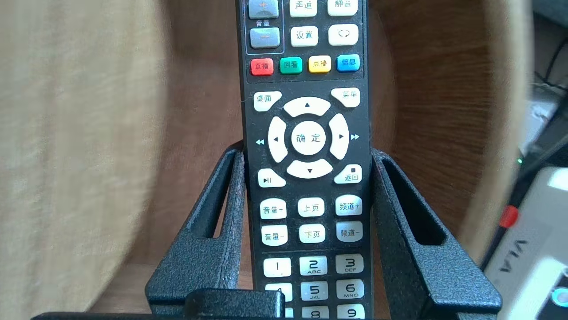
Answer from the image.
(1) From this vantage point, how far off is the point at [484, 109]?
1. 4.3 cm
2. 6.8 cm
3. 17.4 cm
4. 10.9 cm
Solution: 3. 17.4 cm
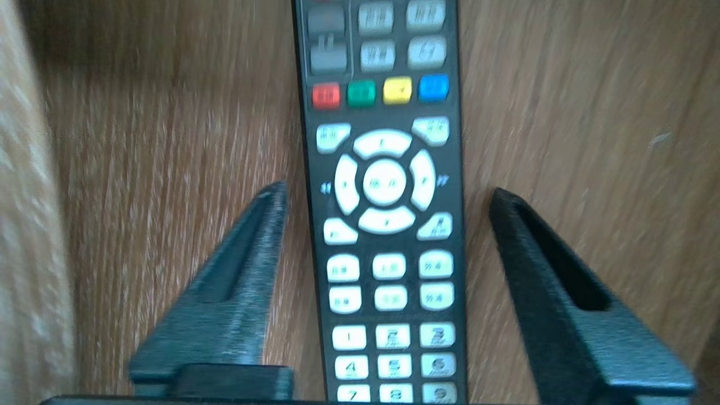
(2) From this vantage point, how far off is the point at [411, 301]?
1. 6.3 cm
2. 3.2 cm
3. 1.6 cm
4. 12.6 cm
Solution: 4. 12.6 cm
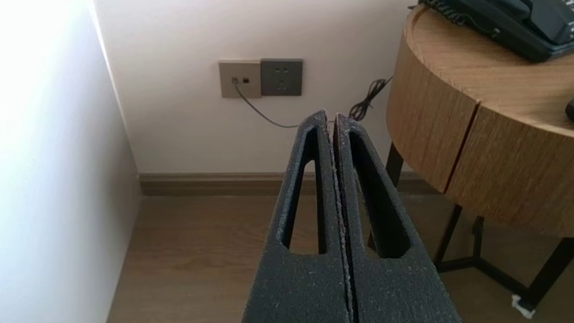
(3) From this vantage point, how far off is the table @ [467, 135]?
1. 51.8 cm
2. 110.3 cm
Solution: 1. 51.8 cm
